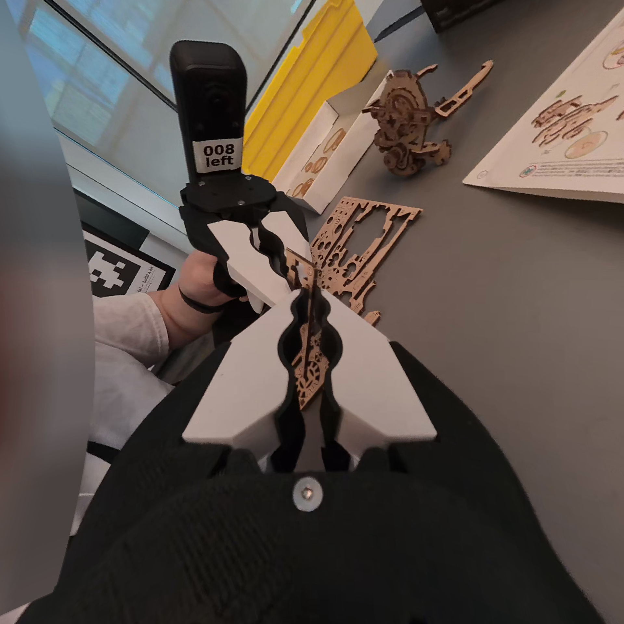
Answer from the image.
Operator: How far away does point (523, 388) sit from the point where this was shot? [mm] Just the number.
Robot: 116
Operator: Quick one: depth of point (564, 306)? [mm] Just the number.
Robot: 117
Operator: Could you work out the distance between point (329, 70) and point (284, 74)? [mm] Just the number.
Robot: 197
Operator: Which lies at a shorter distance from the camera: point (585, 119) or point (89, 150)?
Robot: point (585, 119)
